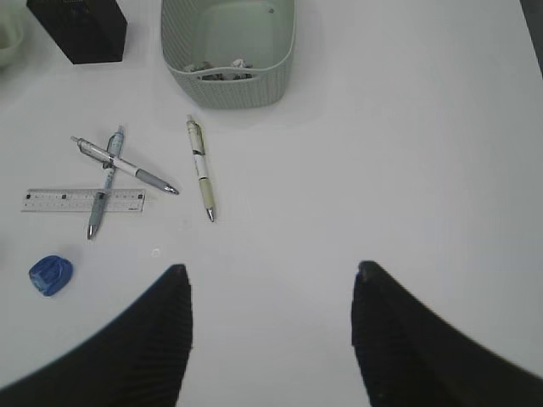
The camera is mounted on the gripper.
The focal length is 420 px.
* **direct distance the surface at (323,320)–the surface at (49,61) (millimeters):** 514
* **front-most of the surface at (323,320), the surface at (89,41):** surface at (323,320)
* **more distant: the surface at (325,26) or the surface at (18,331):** surface at (325,26)
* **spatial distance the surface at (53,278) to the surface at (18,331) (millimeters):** 69
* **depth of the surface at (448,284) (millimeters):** 443
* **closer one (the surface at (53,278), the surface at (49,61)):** surface at (53,278)
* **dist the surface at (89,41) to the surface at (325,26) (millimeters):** 317
